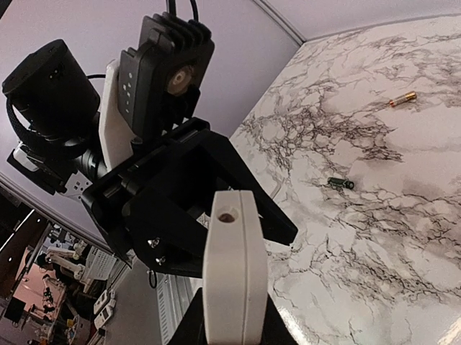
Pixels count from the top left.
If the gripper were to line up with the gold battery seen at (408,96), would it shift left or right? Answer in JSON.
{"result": "right"}

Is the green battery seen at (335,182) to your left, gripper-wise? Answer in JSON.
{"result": false}

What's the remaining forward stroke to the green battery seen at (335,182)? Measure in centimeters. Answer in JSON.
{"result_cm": 21.6}

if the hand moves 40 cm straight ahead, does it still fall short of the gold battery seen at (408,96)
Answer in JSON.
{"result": false}

